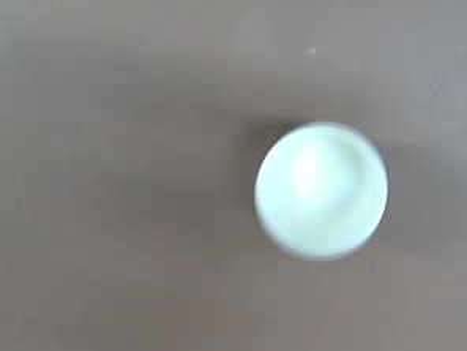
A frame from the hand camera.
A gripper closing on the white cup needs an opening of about 7.6cm.
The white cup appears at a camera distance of 37.8cm.
